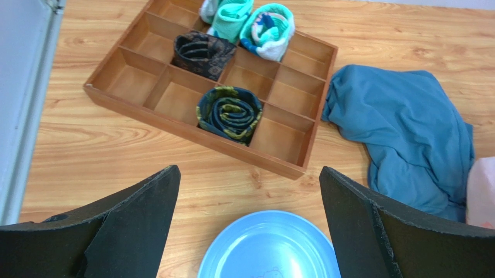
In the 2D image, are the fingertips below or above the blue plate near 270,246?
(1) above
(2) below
1
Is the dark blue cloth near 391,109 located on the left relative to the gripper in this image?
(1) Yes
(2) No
2
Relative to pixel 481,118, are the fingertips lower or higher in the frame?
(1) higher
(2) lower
2
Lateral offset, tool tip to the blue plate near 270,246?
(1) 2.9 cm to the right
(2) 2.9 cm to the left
1
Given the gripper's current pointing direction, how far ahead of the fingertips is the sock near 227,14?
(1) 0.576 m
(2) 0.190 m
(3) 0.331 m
3
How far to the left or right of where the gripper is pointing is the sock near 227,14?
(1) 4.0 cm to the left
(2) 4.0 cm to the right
1
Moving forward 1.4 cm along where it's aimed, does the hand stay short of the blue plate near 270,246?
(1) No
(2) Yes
2
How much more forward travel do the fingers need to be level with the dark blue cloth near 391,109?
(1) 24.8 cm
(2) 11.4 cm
1
